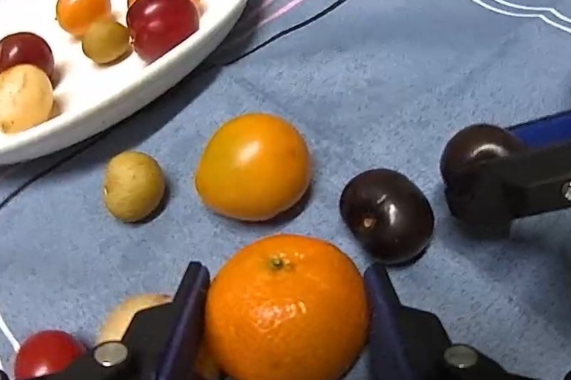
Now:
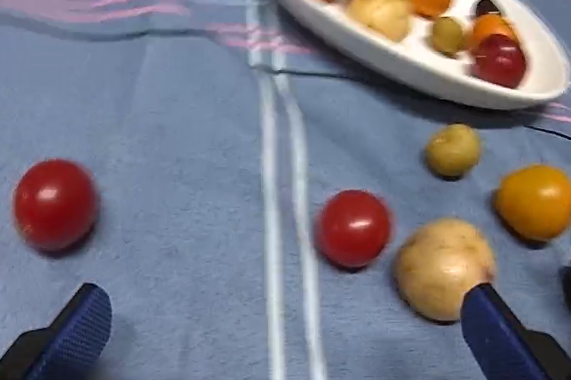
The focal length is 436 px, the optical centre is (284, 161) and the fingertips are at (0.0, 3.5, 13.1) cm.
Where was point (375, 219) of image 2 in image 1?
[50, 358]
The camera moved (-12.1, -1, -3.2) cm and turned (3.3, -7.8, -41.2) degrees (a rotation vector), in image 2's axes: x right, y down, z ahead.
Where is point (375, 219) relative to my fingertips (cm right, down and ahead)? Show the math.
Match in image 1: (50, 358)
Lens distortion: too large to triangulate
Depth ≈ 15.4 cm
Right of the camera = (x - centre x) * depth / focal length = (375 - 284) * 15.4 / 436 = 3.2 cm
Down from the camera = (y - centre y) * depth / focal length = (219 - 161) * 15.4 / 436 = 2.0 cm
From the fingertips = (right, down, depth) - fingertips = (3.2, 2.0, 15.4) - (0.0, 3.5, 13.1) = (3.2, -1.5, 2.3) cm
Between the fingers? no
